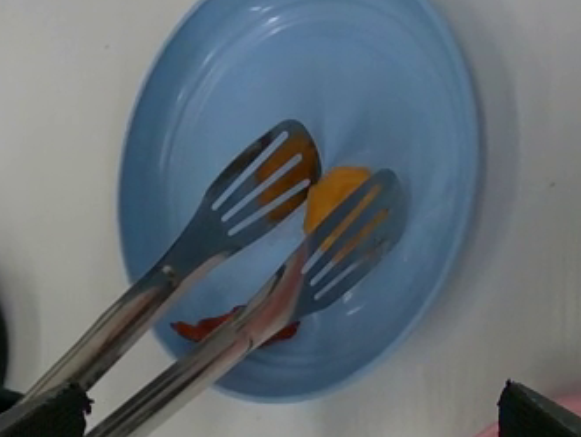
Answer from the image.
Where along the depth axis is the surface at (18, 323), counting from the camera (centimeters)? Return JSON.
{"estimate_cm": 46.5}
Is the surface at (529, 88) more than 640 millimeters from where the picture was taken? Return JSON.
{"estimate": false}
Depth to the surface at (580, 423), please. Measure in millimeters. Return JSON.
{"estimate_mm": 111}
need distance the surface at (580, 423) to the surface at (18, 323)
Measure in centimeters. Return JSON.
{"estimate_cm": 42.6}
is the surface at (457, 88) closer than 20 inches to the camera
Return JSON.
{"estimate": true}
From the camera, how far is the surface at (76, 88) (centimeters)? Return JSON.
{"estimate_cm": 44.9}
